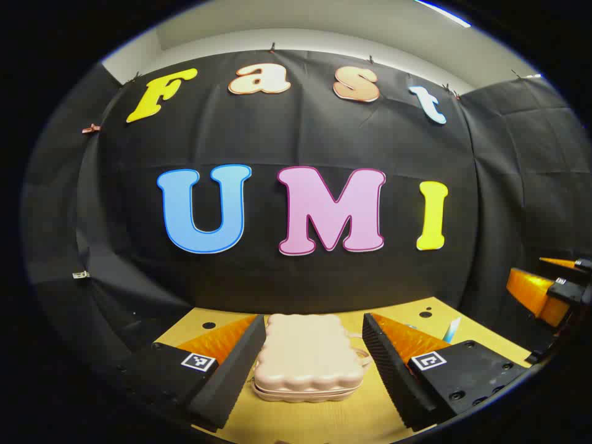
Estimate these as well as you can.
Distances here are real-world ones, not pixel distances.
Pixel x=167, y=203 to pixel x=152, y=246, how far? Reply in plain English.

Around 20 cm, point to point.

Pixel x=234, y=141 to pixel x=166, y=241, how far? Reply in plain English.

Around 45 cm, point to point.

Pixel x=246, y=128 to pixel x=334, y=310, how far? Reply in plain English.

Around 78 cm, point to point.

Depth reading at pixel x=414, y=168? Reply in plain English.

The depth is 60 cm.

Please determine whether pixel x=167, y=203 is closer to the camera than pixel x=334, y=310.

Yes

